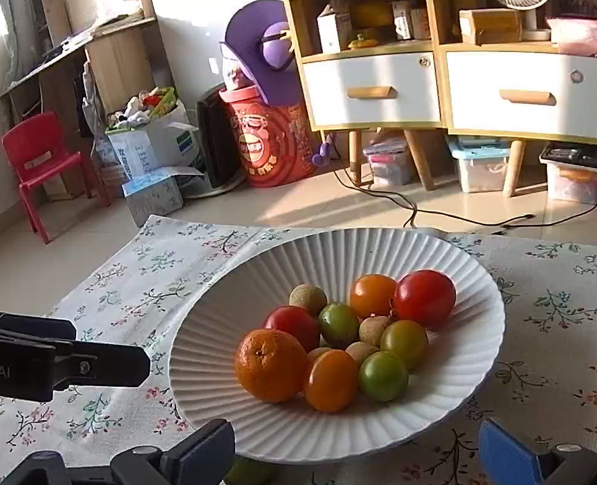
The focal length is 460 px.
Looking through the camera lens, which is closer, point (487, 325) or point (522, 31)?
point (487, 325)

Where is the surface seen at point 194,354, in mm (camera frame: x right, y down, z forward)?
(-67, 69, 281)

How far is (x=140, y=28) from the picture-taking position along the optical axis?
1.68m

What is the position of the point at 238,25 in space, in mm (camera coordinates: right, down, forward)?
(-186, -631, 1222)

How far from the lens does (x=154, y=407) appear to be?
11.71 inches

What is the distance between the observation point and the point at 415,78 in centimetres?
103.8

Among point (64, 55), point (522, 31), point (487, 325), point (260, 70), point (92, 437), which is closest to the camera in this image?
point (487, 325)

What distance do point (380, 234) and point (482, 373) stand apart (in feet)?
0.52

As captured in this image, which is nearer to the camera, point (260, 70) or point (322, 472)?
point (322, 472)

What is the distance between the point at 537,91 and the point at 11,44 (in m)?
2.39

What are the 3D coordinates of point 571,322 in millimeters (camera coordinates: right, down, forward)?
(180, 48, 263)

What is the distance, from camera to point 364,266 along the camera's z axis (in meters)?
0.33

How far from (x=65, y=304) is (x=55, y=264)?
1.16 meters

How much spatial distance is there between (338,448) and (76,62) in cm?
199.2

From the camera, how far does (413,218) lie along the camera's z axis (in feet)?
3.60

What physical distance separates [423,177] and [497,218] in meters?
0.25

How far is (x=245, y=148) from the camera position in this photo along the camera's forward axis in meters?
1.44

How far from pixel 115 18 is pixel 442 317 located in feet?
5.88

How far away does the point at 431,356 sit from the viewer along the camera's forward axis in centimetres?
24.9

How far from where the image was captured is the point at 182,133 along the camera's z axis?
1.64m

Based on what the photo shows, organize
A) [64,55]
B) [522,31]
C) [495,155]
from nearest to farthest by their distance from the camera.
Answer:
[522,31], [495,155], [64,55]

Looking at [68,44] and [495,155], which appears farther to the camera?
[68,44]

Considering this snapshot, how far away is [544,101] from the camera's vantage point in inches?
34.98
